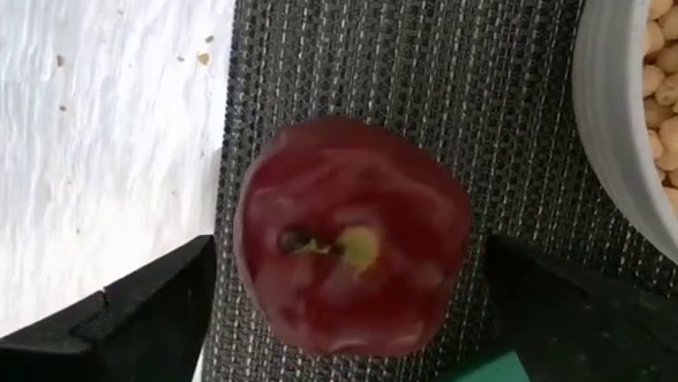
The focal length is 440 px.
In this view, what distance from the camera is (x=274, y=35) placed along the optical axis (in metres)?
0.165

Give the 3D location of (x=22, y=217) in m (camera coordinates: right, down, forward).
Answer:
(-0.134, 0.011, 0.175)

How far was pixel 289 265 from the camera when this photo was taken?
0.104m

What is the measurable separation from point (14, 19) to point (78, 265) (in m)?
0.102

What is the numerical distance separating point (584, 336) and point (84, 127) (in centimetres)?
17.9

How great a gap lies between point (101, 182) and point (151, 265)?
109mm

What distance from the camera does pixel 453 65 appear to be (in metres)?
0.169

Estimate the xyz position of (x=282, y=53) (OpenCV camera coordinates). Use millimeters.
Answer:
(-22, -53, 166)

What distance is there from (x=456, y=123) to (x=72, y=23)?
15.6 cm

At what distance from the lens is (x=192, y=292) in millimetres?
86

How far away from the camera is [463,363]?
0.174 metres

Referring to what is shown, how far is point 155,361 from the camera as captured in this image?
72 mm

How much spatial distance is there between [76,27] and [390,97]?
0.414 feet

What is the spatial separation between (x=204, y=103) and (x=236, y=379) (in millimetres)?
121

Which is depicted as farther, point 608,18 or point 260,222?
point 608,18

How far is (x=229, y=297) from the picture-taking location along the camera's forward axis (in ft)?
0.600

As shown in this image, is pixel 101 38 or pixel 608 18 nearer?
pixel 608 18

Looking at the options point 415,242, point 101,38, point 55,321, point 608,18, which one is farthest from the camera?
point 101,38

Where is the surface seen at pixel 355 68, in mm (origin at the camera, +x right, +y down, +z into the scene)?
(6, -47, 168)

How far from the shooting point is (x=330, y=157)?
4.07 inches

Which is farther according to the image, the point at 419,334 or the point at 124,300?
the point at 419,334

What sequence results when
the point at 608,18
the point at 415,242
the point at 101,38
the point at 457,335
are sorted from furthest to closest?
the point at 457,335, the point at 101,38, the point at 608,18, the point at 415,242

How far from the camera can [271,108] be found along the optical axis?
16.9cm
